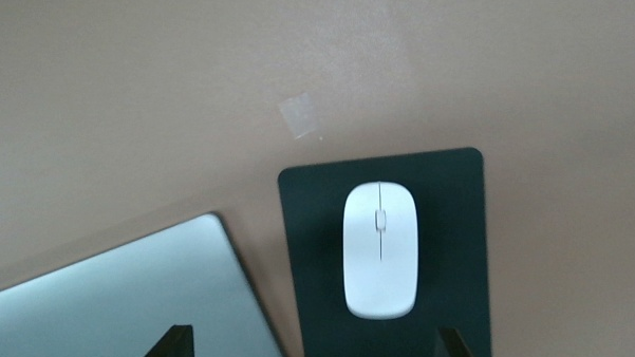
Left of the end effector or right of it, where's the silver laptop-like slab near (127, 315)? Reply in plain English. Should be left.
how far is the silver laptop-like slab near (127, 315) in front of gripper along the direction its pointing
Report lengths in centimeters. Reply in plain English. Roughly 16.9 cm ahead of the tips.
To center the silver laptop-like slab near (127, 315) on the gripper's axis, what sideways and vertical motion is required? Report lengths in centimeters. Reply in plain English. Shift 16.8 cm to the left and 6.4 cm down.
